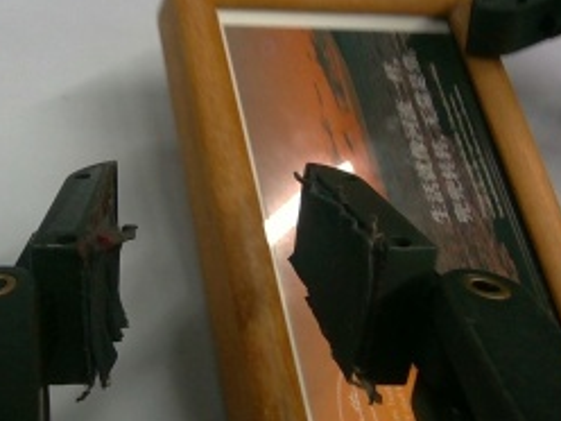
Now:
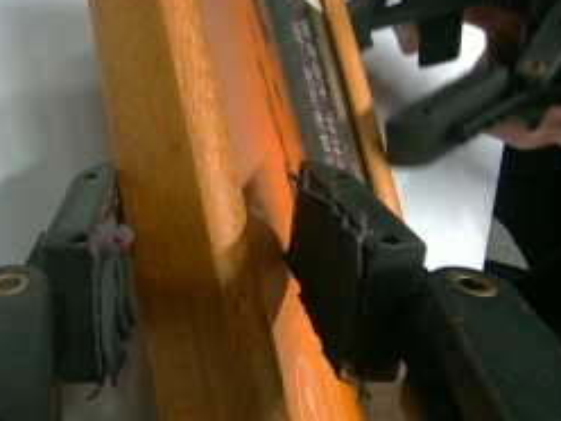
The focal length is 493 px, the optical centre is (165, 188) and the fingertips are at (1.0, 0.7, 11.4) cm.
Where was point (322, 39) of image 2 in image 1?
[444, 61]
